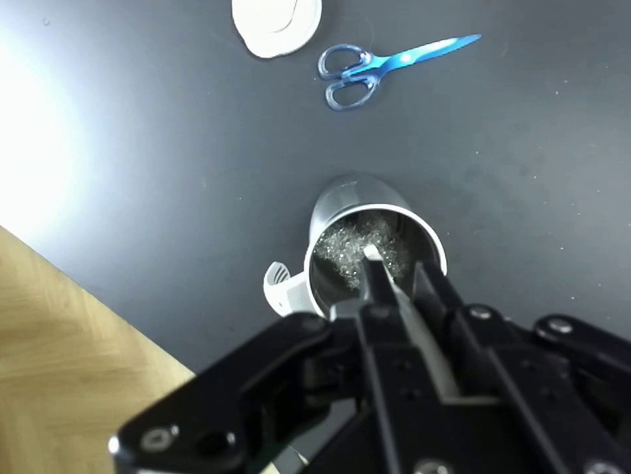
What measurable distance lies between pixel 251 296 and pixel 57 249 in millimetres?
222

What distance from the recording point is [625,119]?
485mm

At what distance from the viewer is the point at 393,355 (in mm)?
101

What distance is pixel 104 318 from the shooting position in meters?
1.35

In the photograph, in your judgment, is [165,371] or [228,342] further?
[165,371]

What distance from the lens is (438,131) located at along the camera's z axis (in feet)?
1.63

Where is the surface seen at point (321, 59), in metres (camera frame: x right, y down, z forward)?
(0.006, -0.177, 0.484)

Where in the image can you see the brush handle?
[373,253]

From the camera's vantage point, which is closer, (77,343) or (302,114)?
(302,114)

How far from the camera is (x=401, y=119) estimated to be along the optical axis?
0.49 m

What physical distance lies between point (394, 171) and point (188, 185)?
8.61 inches

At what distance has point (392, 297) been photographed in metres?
0.14

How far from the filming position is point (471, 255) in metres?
0.52

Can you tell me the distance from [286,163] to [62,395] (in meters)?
1.26

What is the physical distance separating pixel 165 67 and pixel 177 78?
0.050 feet

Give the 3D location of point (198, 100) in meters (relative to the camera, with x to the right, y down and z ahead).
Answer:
(-0.121, -0.141, 0.501)

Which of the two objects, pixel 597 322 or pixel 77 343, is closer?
pixel 597 322

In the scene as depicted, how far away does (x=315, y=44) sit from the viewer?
485 mm
